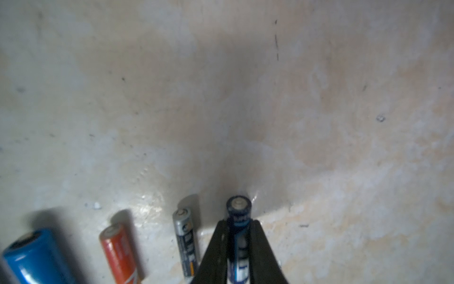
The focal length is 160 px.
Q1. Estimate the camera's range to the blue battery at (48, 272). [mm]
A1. 73

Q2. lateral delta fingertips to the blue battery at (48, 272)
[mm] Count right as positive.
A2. -84

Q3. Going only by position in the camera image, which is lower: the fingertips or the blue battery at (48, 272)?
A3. the blue battery at (48, 272)

